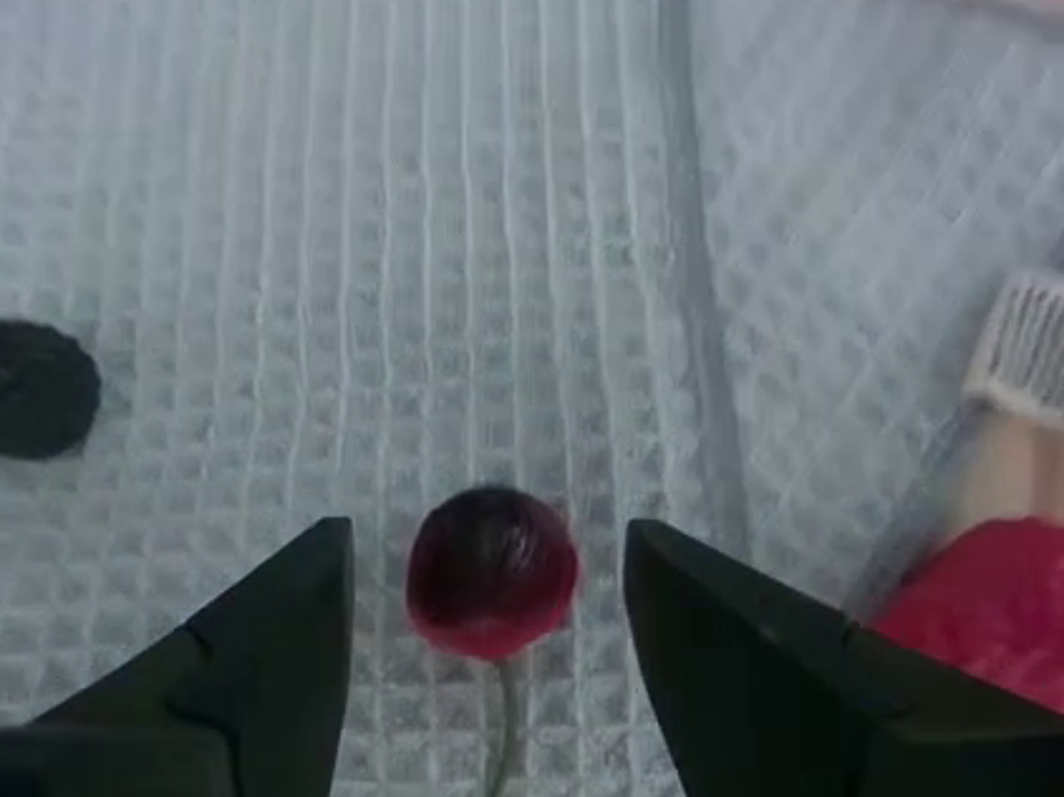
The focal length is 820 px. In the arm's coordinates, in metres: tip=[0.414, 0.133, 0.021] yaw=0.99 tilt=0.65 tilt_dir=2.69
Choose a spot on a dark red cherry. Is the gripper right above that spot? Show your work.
Dark red cherry: at (492, 568)
Where the gripper would land: (512, 553)
Gap right in the picture ≈ -0.003 m
Gap up in the picture ≈ -0.002 m
Picture right, in the arm's axes = (cos(yaw), sin(yaw)) = (cos(0.99), sin(0.99)) = (0.549, 0.836)
Picture up, in the arm's axes = (-sin(yaw), cos(yaw)) = (-0.836, 0.549)
Move = gap right · picture right + gap up · picture up = -0.003 · (0.549, 0.836) + (-0.002) · (-0.836, 0.549) = (0.000, -0.004) m
New position = tip + move = (0.414, 0.133) + (0.000, -0.004) = (0.414, 0.129) m
Length of the move = √(0.000² + (-0.004)²) = 0.004 m
Lined up (within 0.02 m)? 0.004 < 0.02, so yes
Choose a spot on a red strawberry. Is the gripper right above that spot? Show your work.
Red strawberry: at (1042, 624)
Where the gripper would land: (512, 553)
Gap right in the picture ≈ 0.065 m
Gap up in the picture ≈ -0.010 m
Picture right, in the arm's axes = (cos(yaw), sin(yaw)) = (cos(0.99), sin(0.99)) = (0.549, 0.836)
Picture up, in the arm's axes = (-sin(yaw), cos(yaw)) = (-0.836, 0.549)
Move = gap right · picture right + gap up · picture up = 0.065 · (0.549, 0.836) + (-0.010) · (-0.836, 0.549) = (0.044, 0.049) m
New position = tip + move = (0.414, 0.133) + (0.044, 0.049) = (0.458, 0.182) m
Length of the move = √(0.044² + 0.049²) = 0.066 m
Lined up (within 0.02 m)? 0.066 ≥ 0.02, so no
